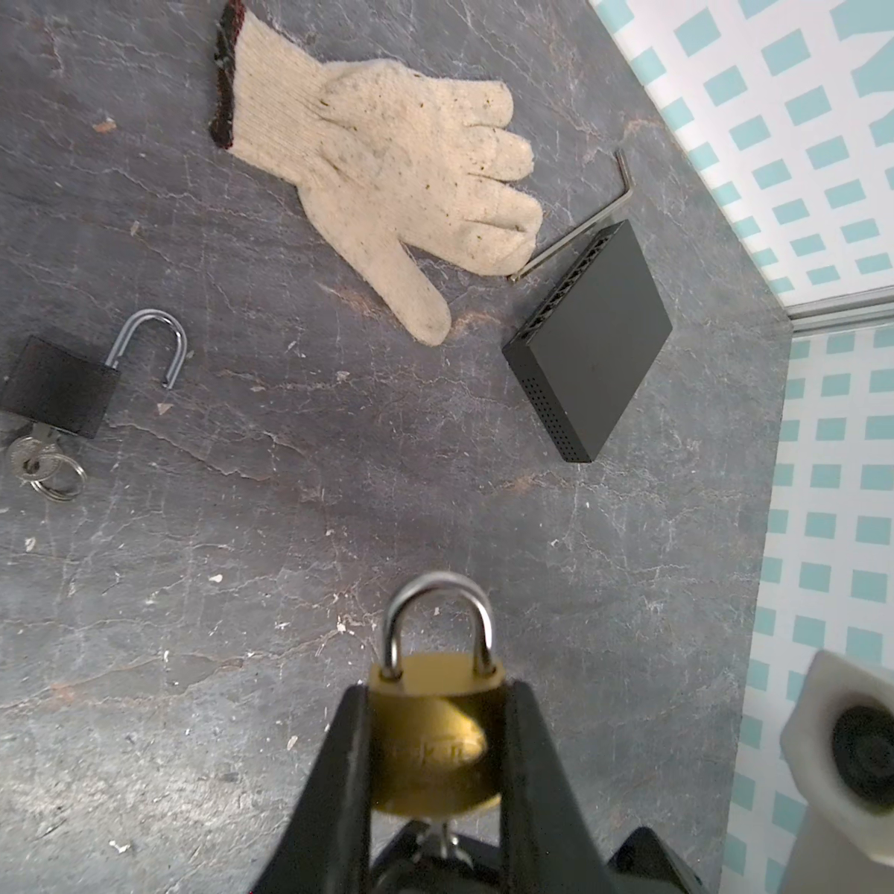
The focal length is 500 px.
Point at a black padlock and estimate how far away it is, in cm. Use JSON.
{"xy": [59, 389], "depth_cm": 18.9}
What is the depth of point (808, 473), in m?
0.64
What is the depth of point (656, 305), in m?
0.42
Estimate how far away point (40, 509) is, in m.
0.19
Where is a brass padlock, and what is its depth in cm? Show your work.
Position in the image: (436, 693)
Edge pixels: (369, 695), (504, 695)
Size in the image = 504 − 369 = 135 px
Actual size ≈ 2.3 cm
Distance from the camera = focal length × actual size ÷ size in the image = 500 × 2.3 ÷ 135 = 8.5 cm
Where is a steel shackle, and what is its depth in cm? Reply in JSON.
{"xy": [138, 318], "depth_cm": 21.2}
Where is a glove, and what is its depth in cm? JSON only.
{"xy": [392, 150], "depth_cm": 28.7}
